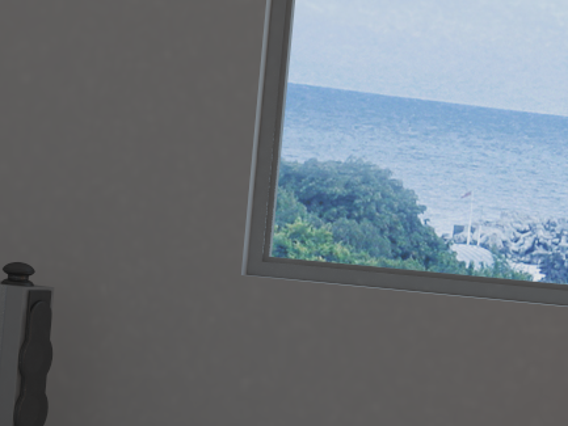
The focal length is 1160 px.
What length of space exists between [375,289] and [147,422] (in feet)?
2.98

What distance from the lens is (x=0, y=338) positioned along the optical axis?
11.7ft

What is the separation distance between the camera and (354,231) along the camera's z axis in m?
4.01

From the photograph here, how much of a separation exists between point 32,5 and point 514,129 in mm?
1708

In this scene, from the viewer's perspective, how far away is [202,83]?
3970 millimetres

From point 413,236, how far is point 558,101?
0.65 m

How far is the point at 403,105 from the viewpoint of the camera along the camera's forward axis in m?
4.00

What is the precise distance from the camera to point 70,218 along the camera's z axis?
401 cm

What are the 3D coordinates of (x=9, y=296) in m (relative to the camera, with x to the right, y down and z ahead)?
(-0.85, 0.26, 3.56)

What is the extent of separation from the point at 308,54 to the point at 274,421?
49.7 inches

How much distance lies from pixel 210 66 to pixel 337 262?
0.80m

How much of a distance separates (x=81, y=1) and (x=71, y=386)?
133 centimetres

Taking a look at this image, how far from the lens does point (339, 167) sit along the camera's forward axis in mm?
4024

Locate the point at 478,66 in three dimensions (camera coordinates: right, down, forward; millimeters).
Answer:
(650, -491, 3972)

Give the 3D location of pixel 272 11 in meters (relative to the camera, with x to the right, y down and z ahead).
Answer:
(-0.04, -0.69, 4.05)

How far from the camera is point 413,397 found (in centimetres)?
383

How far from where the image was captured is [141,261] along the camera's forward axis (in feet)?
13.0

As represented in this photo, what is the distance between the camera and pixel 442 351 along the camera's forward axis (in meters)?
3.82
